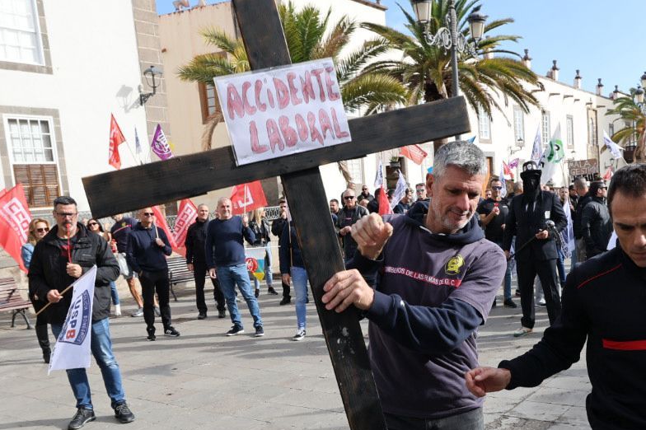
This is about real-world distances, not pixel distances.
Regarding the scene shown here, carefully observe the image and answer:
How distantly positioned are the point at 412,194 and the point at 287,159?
55.8ft

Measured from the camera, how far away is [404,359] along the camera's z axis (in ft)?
8.41

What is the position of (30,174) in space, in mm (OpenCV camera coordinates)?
(-6973, -887, 18170)

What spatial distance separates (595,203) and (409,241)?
7.33m

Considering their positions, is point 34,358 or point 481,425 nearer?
point 481,425

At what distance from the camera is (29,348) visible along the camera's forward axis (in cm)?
1070

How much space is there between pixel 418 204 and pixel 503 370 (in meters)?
0.82

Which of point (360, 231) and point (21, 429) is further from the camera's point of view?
point (21, 429)

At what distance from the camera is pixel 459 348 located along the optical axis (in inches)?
102

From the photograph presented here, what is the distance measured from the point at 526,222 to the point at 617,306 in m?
6.92

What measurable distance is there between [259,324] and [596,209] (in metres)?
5.08

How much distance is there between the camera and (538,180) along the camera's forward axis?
8833 millimetres

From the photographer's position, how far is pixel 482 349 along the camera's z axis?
8011mm

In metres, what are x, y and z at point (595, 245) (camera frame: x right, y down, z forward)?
(3.73, 0.41, 9.08)

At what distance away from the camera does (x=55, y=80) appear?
18.8 m

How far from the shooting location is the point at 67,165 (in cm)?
1876

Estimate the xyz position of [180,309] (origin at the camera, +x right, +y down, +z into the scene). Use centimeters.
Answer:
(-273, 189, 1391)

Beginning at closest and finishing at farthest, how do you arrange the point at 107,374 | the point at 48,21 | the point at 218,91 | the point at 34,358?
the point at 218,91 → the point at 107,374 → the point at 34,358 → the point at 48,21

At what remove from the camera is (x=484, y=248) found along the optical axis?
2.65 m

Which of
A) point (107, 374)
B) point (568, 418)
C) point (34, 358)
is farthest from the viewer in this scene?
point (34, 358)

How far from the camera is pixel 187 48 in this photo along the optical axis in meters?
28.6

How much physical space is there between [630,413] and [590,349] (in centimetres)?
27

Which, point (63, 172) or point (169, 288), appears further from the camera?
point (63, 172)
